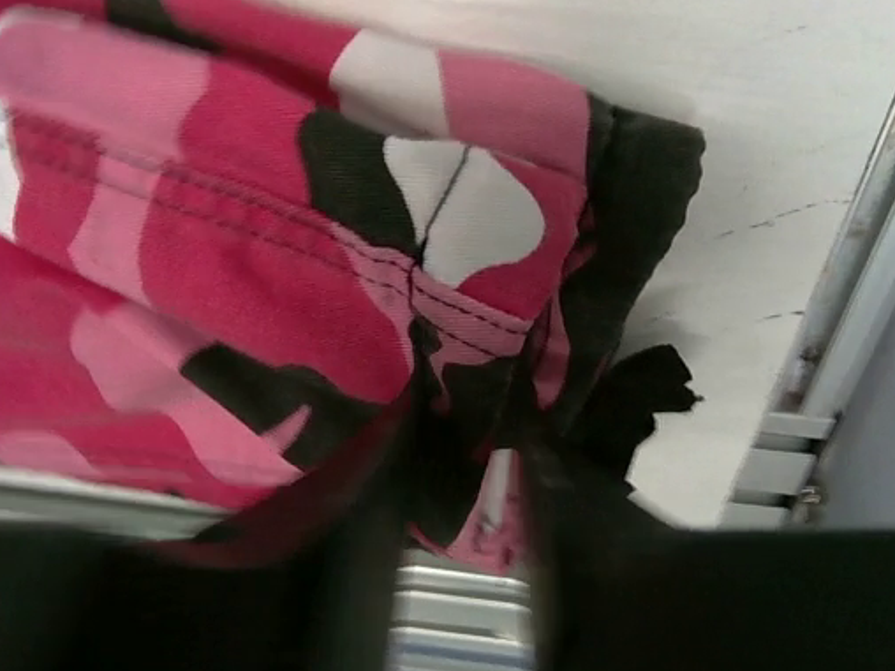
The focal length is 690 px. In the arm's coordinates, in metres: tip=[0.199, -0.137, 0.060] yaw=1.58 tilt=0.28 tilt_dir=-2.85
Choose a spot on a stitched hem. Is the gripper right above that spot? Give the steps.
Stitched hem: pixel (242, 208)
Spot straight below the gripper: (466, 409)
Error right in the image ≈ -0.051 m
Error up in the image ≈ 0.034 m
Image right, in the arm's axes = (cos(yaw), sin(yaw)) = (cos(1.58), sin(1.58)) = (-0.009, 1.000)
Image up, in the arm's axes = (-sin(yaw), cos(yaw)) = (-1.000, -0.009)
Move = error right × image right + error up × image up = -0.051 × (-0.009, 1.000) + 0.034 × (-1.000, -0.009) = (-0.034, -0.051) m
New position = tip + move = (0.199, -0.137) + (-0.034, -0.051) = (0.165, -0.188) m
Length of the move = √((-0.034)² + (-0.051)²) = 0.061 m
Lined up (within 0.02 m)? 0.061 ≥ 0.02, so no
